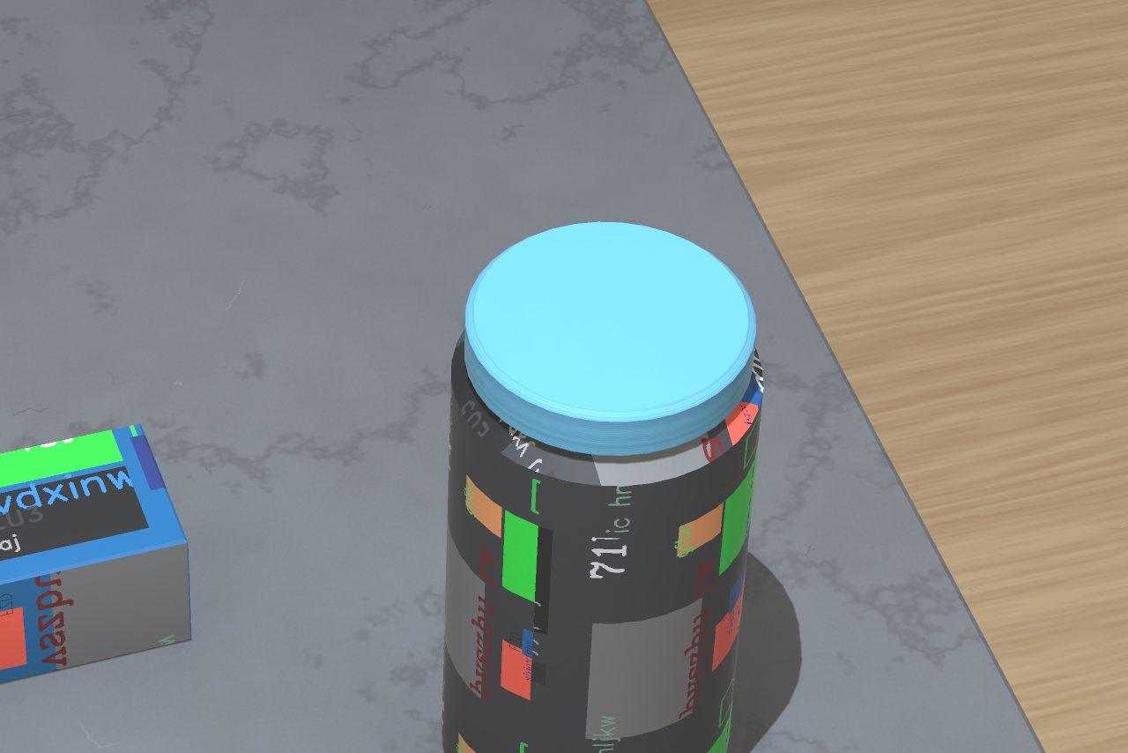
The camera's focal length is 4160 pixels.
Q: Could you estimate how far the jar at (598,496) is from the camera? A rough figure will do.
A: 97 centimetres.
Q: How far does point (842,729) lie from the point of view of this shot? A rough figure will do.
A: 110 centimetres.
Q: Depth check: is point (483,620) in front of point (988,59) from the camera's point of view? Return a boolean.
A: True
